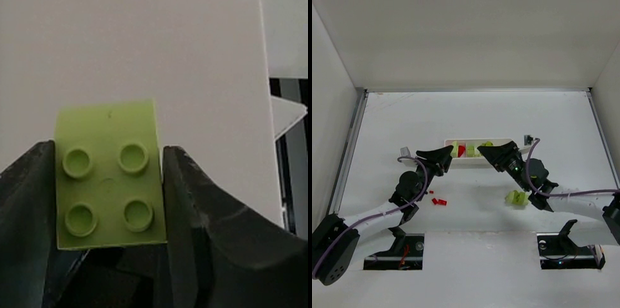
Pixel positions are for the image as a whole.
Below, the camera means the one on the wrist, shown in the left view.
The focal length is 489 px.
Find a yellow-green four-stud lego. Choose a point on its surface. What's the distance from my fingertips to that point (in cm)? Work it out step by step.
Where the fingertips would meet: pixel (116, 153), depth ≈ 14.9 cm
Yellow-green four-stud lego: pixel (109, 191), depth ≈ 14.2 cm
Forward = object depth - fingertip depth = 14.2 - 14.9 = -0.7 cm
Right of the fingertips ≈ -0.2 cm
Down from the fingertips ≈ 1.0 cm
Total distance = sqrt(forward^2 + right^2 + down^2) = sqrt((-0.7)^2 + (-0.2)^2 + 1.0^2) = 1.2 cm
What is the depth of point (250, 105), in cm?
89.3
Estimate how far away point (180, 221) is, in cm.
10.1
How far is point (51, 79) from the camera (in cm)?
86.5
